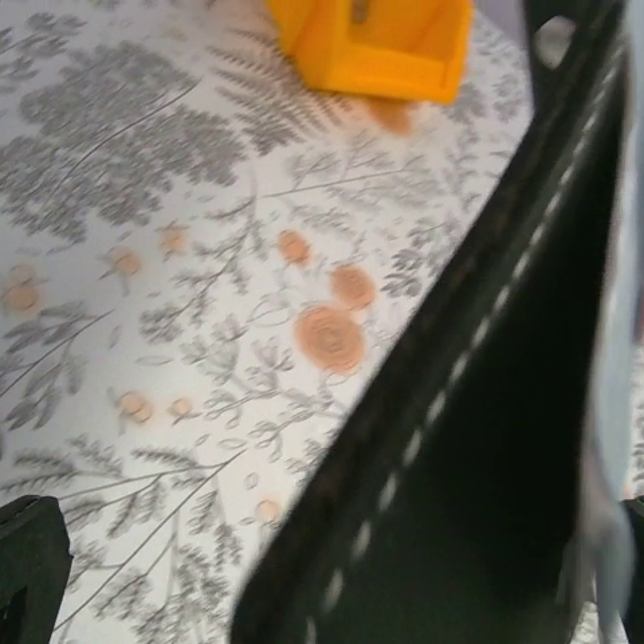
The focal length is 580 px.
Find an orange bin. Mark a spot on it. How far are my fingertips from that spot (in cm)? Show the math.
Where the fingertips would meet: pixel (339, 530), depth ~ 9.5 cm
Orange bin: pixel (387, 54), depth ~ 38.0 cm
Ahead = object depth - fingertip depth = 38.0 - 9.5 = 28.5 cm
Right of the fingertips ~ 3.7 cm
Down from the fingertips ~ -20.9 cm
Total distance = sqrt(ahead**2 + right**2 + down**2) = sqrt(28.5**2 + 3.7**2 + (-20.9)**2) = 35.5 cm
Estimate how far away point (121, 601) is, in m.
0.195
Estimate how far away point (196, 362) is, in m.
0.253
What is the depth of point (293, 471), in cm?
25.0
